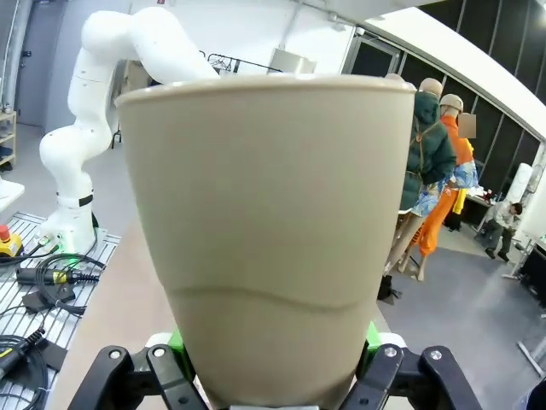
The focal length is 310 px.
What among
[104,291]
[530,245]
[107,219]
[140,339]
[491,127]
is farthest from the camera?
[491,127]

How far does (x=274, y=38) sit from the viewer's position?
3.58m

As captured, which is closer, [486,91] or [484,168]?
[486,91]

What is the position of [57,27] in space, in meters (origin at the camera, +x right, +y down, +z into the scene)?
(-3.059, -2.665, 3.002)

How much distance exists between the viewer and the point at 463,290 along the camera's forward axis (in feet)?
9.40

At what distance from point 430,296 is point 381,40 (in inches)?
134.89

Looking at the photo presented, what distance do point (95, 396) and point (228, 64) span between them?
4092 mm

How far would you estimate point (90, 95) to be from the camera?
0.63m

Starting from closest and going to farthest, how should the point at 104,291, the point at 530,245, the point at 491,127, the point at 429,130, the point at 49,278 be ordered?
the point at 104,291
the point at 49,278
the point at 429,130
the point at 530,245
the point at 491,127

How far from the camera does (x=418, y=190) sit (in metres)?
1.86

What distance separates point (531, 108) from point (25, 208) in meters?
7.45

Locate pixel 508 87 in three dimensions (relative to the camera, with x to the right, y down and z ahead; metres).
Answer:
(4.009, -2.205, 3.882)

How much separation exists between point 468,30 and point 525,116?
80.43 inches

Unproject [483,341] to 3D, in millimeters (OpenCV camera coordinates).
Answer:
(1835, 1092, 2120)

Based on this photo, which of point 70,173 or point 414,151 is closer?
point 70,173

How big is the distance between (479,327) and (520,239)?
366.5 cm

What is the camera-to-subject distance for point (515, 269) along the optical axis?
378.5 cm

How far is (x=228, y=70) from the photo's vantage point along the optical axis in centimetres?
361.0

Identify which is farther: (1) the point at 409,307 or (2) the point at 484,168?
(2) the point at 484,168

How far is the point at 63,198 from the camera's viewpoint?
0.72 meters

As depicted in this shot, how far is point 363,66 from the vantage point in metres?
3.89

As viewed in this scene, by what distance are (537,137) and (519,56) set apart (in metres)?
1.76

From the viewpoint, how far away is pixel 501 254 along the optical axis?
421.4cm
